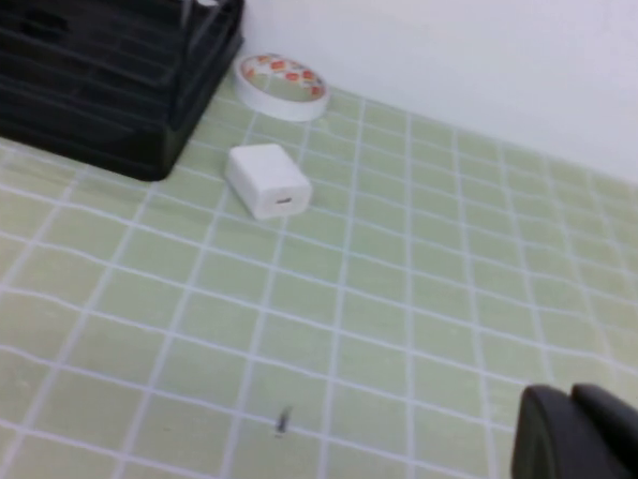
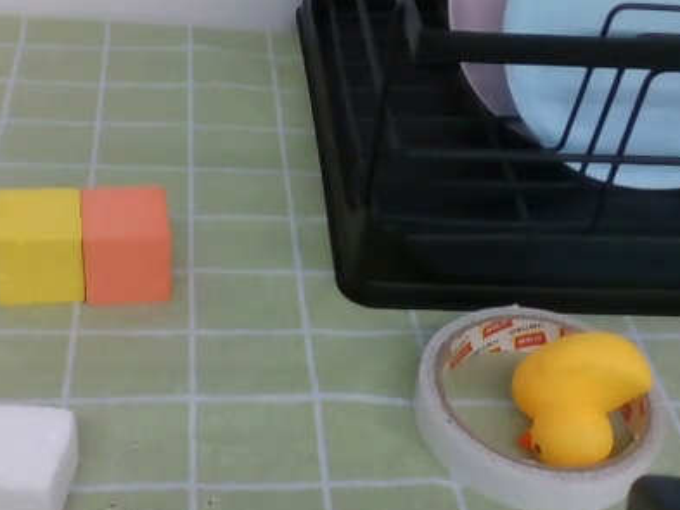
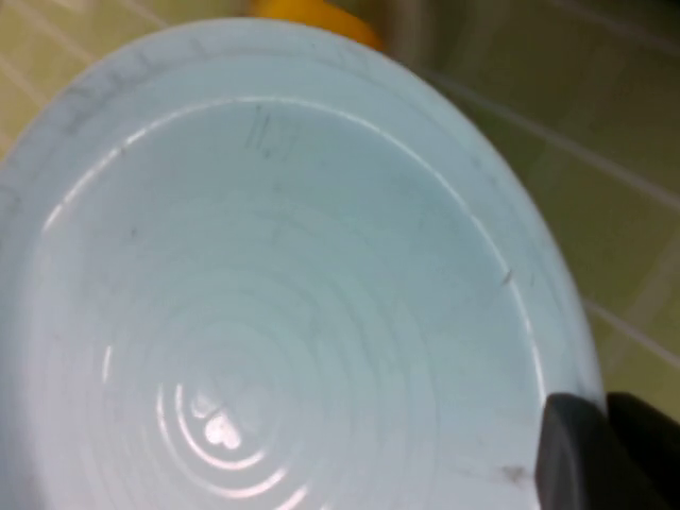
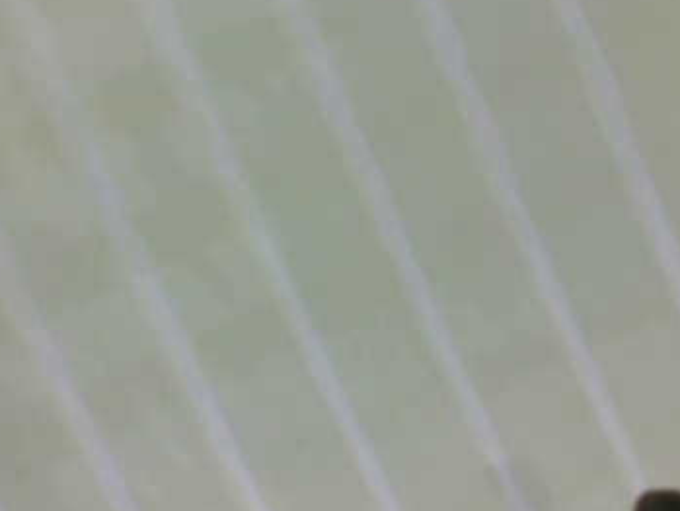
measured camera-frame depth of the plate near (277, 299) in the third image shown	16.0cm
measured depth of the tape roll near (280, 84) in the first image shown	66.6cm
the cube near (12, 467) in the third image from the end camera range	34.5cm
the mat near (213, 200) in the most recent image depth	40.1cm
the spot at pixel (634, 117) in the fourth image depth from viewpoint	41.9cm
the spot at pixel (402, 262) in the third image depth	14.8cm
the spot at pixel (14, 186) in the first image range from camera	44.0cm
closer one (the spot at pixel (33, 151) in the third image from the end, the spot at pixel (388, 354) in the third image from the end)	the spot at pixel (388, 354) in the third image from the end
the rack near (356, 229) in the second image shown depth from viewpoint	46.4cm
